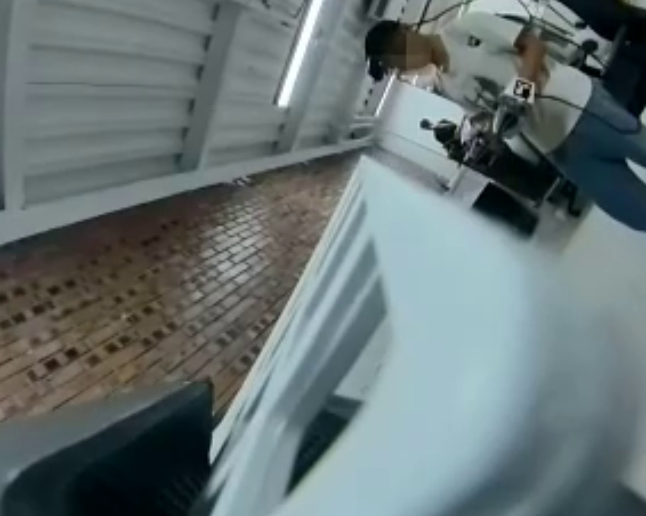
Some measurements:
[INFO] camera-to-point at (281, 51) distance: 3.1 m
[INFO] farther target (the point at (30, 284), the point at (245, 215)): the point at (245, 215)
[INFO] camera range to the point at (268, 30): 2.7 m
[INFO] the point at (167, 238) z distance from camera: 1.7 m
